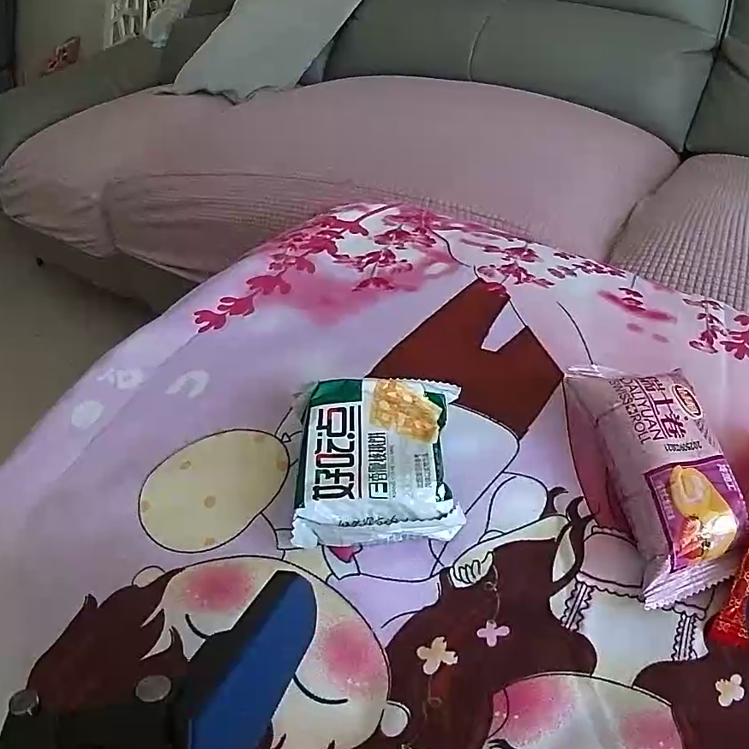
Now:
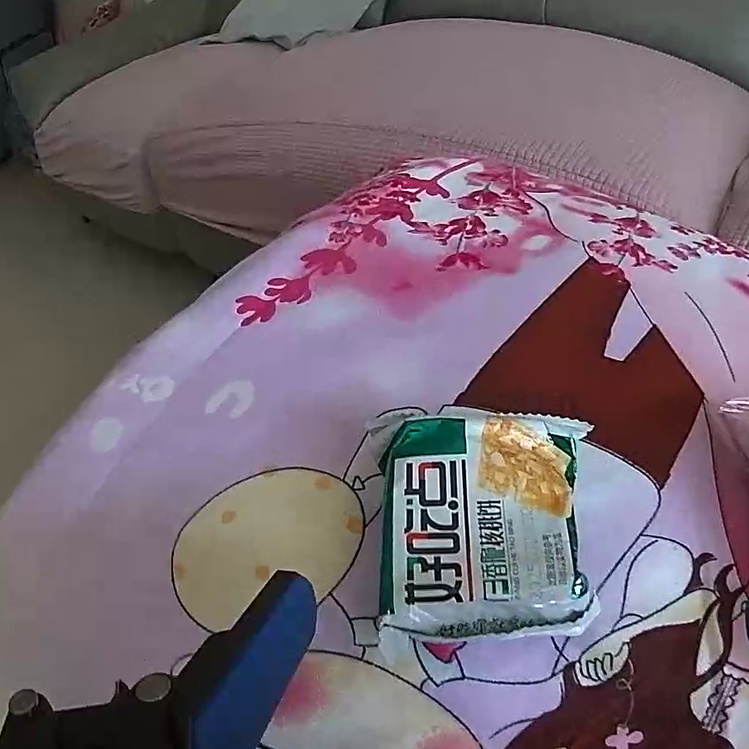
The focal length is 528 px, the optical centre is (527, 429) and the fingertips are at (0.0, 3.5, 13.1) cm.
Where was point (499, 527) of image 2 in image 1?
[383, 450]
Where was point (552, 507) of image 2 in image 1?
[422, 437]
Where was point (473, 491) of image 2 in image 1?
[365, 426]
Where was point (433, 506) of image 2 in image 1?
[336, 436]
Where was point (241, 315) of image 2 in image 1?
[198, 325]
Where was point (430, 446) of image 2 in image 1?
[336, 397]
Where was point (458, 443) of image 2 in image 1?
[356, 394]
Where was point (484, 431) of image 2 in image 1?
[376, 388]
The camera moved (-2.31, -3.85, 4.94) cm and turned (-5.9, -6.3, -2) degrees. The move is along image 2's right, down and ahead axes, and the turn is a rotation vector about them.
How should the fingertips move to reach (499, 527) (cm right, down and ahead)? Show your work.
In image 1: (383, 450)
Lens distortion: small
Without the rotation = (383, 450) rotated by (5.9, 6.3, 2) degrees = (444, 392)
Parallax in y = 392 - 527 = -135 px
Pixels from centre = 392 - 429 = -37 px
Depth = (focal length × move down - pixels from centre × move ahead) / parallax = (528 × (-3.85) - (-37) × 4.94) / (-135) = (-2032.8 - (-182.78)) / (-135) = -1850.02 / (-135) = 13.7 cm
Right of the camera = (x - centre x) × depth / focal length = (499 - 527) × 13.7 / 528 = -0.7 cm
Down from the camera = (y - centre y) × depth / focal length = (527 - 429) × 13.7 / 528 = 2.5 cm
Offset = (right, down, depth) - fingertips = (-0.7, 2.5, 13.7) - (0.0, 3.5, 13.1) = (-0.7, -1.0, 0.6) cm
Between the fingers? maybe
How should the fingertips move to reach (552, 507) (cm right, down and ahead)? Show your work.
In image 1: (422, 437)
Lens distortion: small
Without the rotation = (422, 437) rotated by (5.9, 6.3, 2) degrees = (482, 380)
Parallax in y = 380 - 507 = -127 px
Pixels from centre = 380 - 429 = -49 px
Depth = (focal length × move down - pixels from centre × move ahead) / parallax = (528 × (-3.85) - (-49) × 4.94) / (-127) = (-2032.8 - (-242.06)) / (-127) = -1790.74 / (-127) = 14.1 cm
Right of the camera = (x - centre x) × depth / focal length = (552 - 527) × 14.1 / 528 = 0.7 cm
Down from the camera = (y - centre y) × depth / focal length = (507 - 429) × 14.1 / 528 = 2.1 cm
Offset = (right, down, depth) - fingertips = (0.7, 2.1, 14.1) - (0.0, 3.5, 13.1) = (0.7, -1.4, 1.0) cm
Between the fingers? maybe
